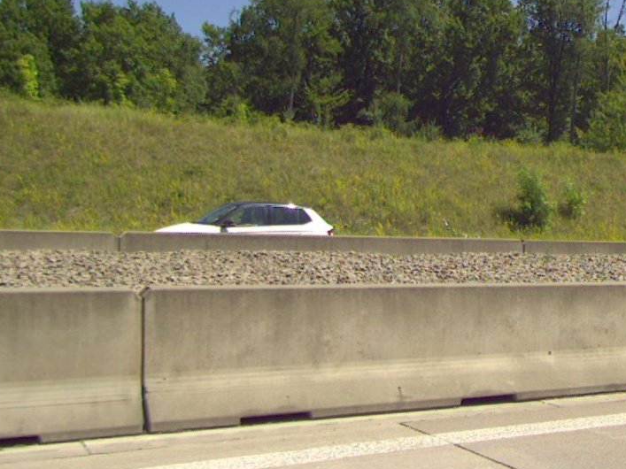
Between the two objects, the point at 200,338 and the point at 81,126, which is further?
the point at 81,126

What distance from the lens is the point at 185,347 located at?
22.3ft

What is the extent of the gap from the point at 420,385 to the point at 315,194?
2800cm

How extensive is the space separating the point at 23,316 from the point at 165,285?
1.00 m

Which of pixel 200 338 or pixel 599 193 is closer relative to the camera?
pixel 200 338

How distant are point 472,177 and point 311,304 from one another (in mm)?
34126

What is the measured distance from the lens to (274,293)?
7051 millimetres

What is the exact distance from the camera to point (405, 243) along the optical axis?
11.8 metres

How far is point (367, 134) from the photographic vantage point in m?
41.1

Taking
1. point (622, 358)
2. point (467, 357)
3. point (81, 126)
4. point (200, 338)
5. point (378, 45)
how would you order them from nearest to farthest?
1. point (200, 338)
2. point (467, 357)
3. point (622, 358)
4. point (81, 126)
5. point (378, 45)

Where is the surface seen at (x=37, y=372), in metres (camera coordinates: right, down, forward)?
(-1.90, 0.92, 6.32)

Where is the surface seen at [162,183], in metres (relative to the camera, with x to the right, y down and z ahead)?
(-5.42, -1.78, 32.68)

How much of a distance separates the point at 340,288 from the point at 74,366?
2.16m

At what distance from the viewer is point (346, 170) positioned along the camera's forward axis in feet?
123

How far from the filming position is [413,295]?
7.57 metres

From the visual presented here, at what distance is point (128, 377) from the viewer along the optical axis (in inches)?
259

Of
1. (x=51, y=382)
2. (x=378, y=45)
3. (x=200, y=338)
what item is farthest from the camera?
(x=378, y=45)

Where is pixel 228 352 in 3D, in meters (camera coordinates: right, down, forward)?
(-0.63, 0.88, 6.88)

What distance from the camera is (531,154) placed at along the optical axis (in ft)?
146

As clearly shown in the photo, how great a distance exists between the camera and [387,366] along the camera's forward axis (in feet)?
24.2

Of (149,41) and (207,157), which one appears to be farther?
(149,41)

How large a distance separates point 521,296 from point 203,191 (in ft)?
85.3

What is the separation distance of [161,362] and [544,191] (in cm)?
3354
